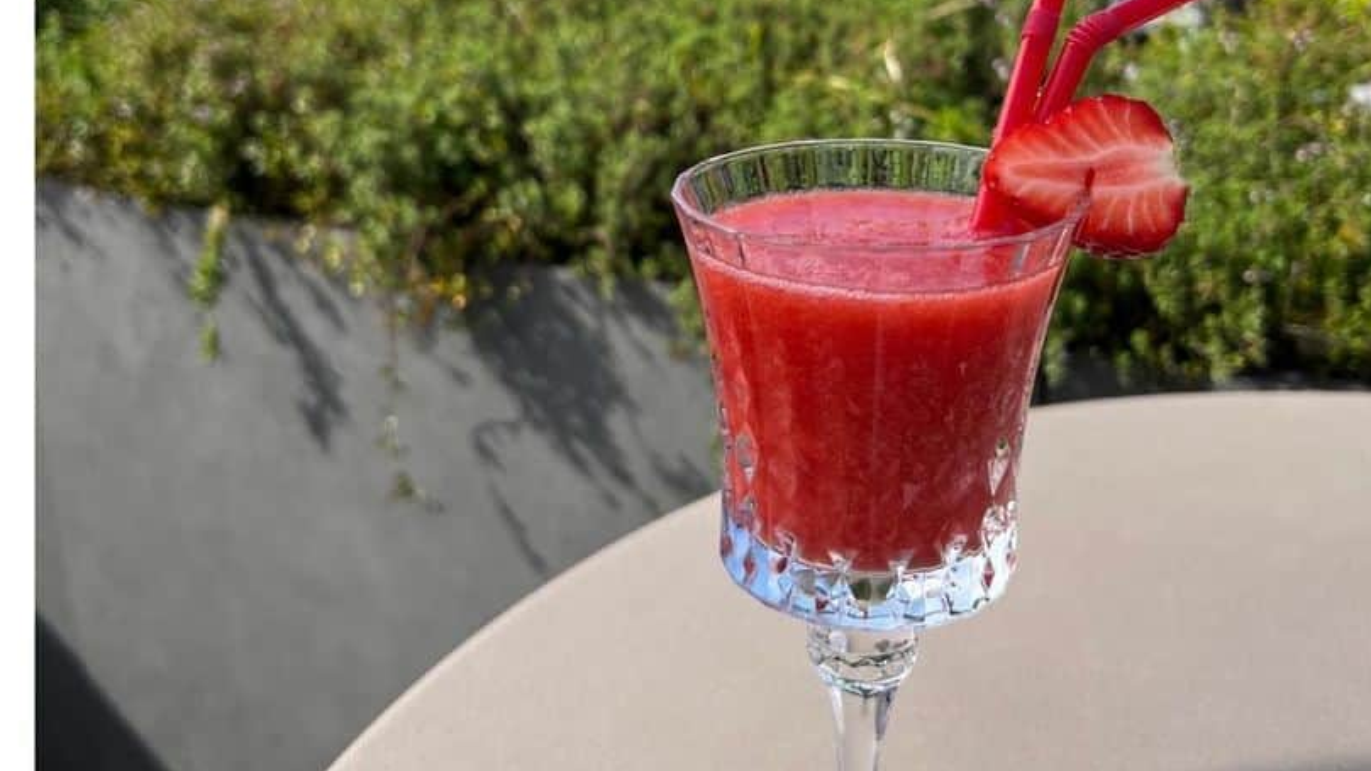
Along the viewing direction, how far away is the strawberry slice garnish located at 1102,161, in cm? 44 centimeters
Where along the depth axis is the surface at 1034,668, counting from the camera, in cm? 51 centimeters
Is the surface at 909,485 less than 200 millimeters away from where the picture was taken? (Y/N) N
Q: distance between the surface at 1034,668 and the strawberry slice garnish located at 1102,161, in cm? 14 centimeters
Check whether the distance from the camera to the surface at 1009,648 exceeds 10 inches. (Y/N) Y
